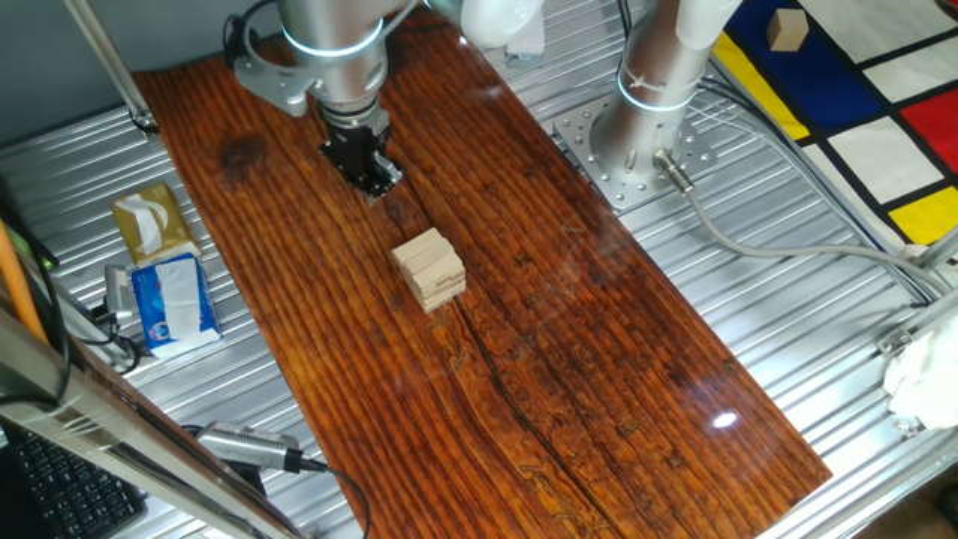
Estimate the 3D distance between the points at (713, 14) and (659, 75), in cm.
12.8
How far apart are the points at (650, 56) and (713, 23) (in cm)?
10.1
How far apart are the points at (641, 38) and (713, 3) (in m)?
0.133
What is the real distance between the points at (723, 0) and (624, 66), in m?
0.200
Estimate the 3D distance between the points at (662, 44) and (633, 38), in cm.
6.4
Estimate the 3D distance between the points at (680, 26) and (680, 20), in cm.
1.2
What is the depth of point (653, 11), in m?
0.960
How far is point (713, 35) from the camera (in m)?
0.960
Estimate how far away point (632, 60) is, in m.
1.039
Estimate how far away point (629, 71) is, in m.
1.057
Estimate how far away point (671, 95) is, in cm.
104.9
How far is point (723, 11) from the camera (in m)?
0.917
